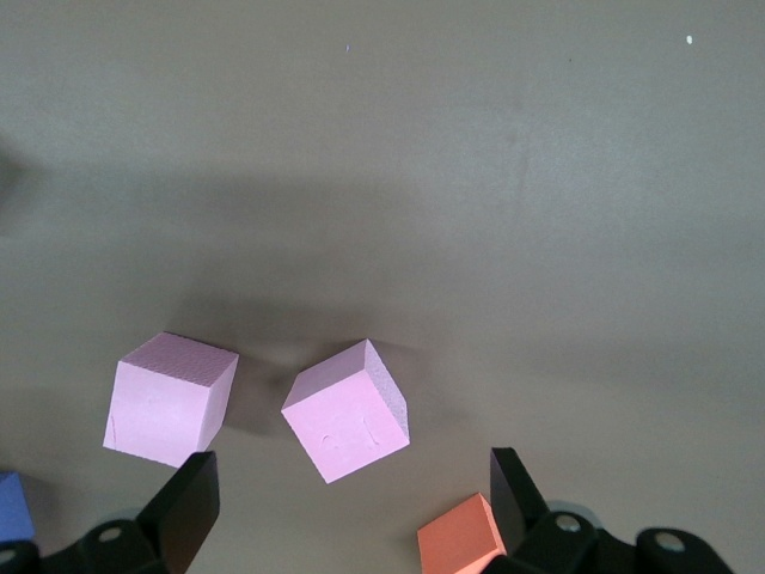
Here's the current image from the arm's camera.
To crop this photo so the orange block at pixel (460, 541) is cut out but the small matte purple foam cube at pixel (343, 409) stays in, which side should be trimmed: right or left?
right
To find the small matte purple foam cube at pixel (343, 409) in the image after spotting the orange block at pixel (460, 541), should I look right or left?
left
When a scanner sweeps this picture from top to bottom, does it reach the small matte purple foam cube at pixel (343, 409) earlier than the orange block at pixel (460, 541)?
yes
